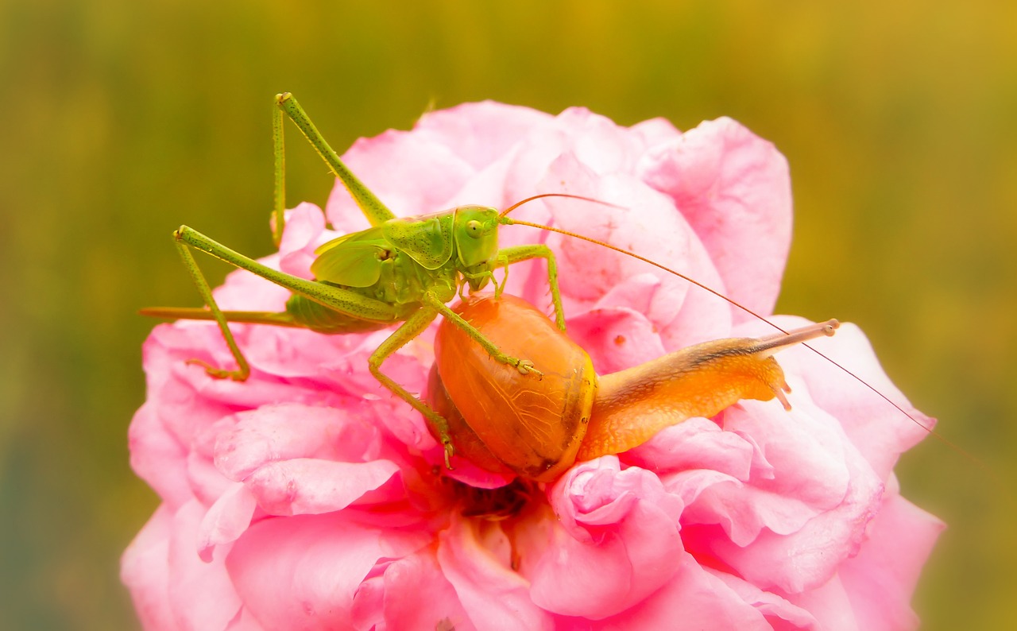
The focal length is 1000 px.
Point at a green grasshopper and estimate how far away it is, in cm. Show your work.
Position in the image: (373, 272)
Endpoints: (184, 264), (556, 279)
Span in pixels = sqrt((556 - 184)^2 + (279 - 264)^2) = 372 px
Actual span: about 3.8 cm
Depth = focal length * actual span / span in pixels = 1000 * 3.8 / 372 = 10.2 cm
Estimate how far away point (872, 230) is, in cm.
12.4
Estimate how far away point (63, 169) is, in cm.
13.8
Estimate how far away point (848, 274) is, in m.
0.123
